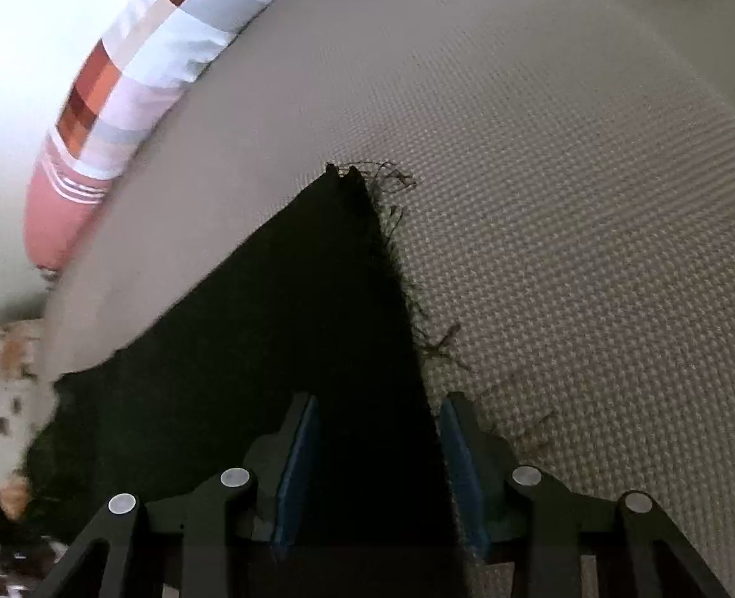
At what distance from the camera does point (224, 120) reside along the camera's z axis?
28.7 cm

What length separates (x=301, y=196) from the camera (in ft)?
0.594

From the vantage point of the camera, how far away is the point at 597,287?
0.094m

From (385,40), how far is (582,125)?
0.135 meters

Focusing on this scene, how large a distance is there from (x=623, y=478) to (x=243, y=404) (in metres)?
0.150

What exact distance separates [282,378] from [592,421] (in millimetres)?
116

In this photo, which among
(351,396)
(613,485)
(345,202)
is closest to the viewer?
(613,485)

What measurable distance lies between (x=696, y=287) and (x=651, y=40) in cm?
10.3

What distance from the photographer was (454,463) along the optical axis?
0.089m

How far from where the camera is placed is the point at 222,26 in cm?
35.0

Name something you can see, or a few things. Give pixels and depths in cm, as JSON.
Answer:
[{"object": "pants", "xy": [317, 328], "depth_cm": 15.0}]

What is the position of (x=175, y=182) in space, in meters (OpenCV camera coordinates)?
(-0.176, -0.107, 0.313)

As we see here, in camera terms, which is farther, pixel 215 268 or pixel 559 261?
pixel 215 268

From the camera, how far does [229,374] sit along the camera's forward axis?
6.94 inches

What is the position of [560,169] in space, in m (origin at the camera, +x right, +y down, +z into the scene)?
(0.062, -0.042, 0.109)

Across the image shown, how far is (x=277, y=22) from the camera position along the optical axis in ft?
1.007

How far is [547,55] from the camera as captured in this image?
0.122 meters

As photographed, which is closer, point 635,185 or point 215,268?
point 635,185
